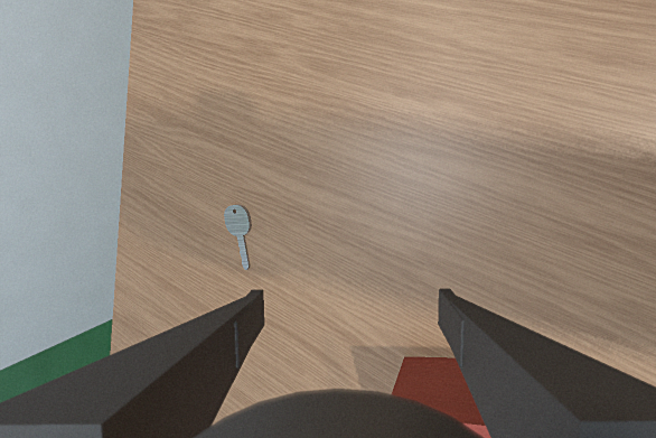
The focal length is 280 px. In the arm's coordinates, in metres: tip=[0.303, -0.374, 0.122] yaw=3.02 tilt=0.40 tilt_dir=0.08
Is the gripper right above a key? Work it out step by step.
Key: at (239, 229)
Where the gripper would land: (386, 263)
Offset right in the image ~ -0.132 m
Offset up in the image ~ 0.013 m
Image right, in the arm's axes = (cos(yaw), sin(yaw)) = (cos(3.02), sin(3.02)) = (-0.993, 0.121)
Image up, in the arm's axes = (-sin(yaw), cos(yaw)) = (-0.121, -0.993)
Move = offset right * image right + offset up * image up = -0.132 * (-0.993, 0.121) + 0.013 * (-0.121, -0.993) = (0.130, -0.029) m
New position = tip + move = (0.303, -0.374) + (0.130, -0.029) = (0.433, -0.403) m
Distance to move = sqrt(0.130**2 + (-0.029)**2) = 0.133 m
Lined up (within 0.02 m)? 0.133 >= 0.02, so no
